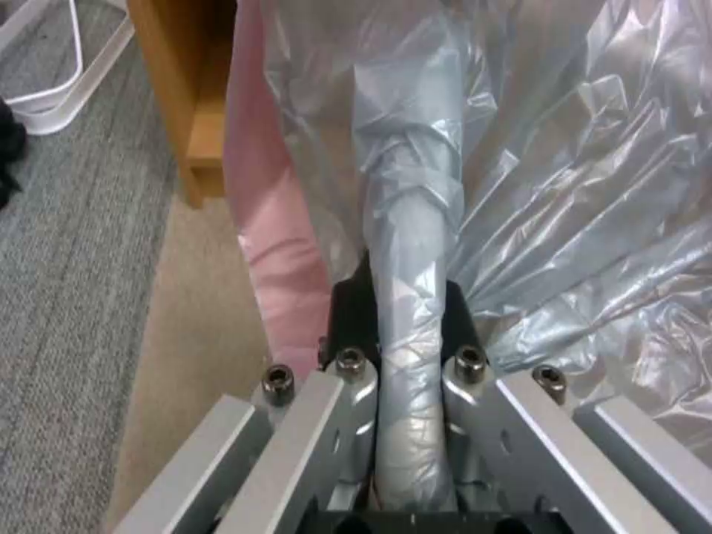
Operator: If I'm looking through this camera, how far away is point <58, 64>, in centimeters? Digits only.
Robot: 55.4
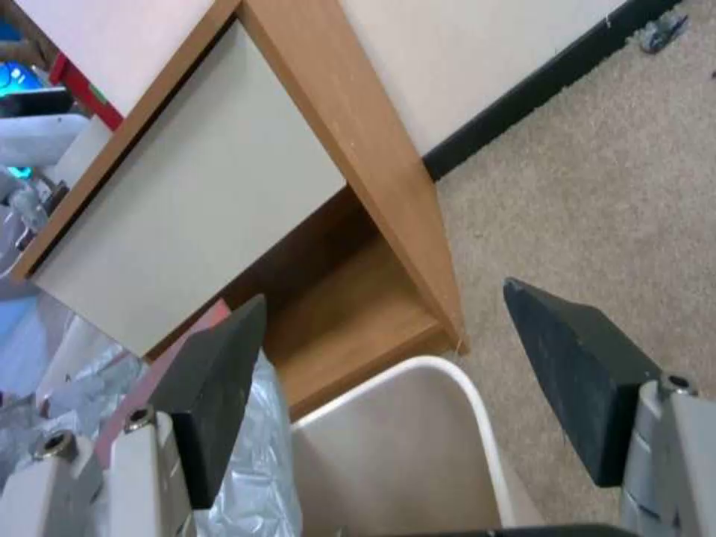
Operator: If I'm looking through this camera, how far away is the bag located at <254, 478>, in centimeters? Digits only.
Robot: 19.9
